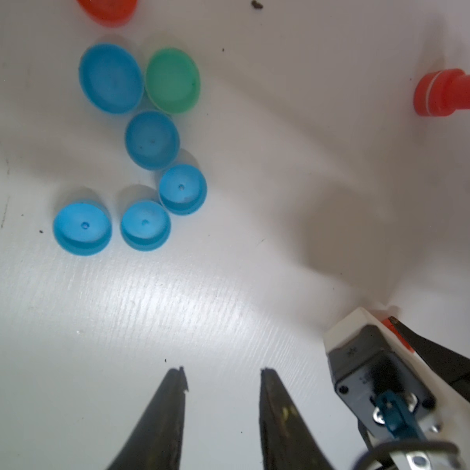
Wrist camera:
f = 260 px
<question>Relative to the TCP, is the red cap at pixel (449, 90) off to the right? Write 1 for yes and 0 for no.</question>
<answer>1</answer>
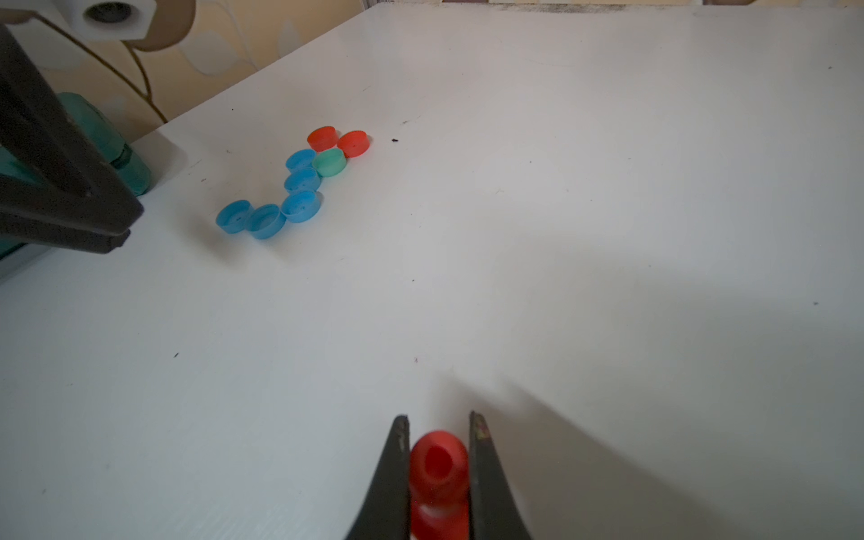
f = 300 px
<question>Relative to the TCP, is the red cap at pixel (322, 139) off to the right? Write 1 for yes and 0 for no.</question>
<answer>0</answer>
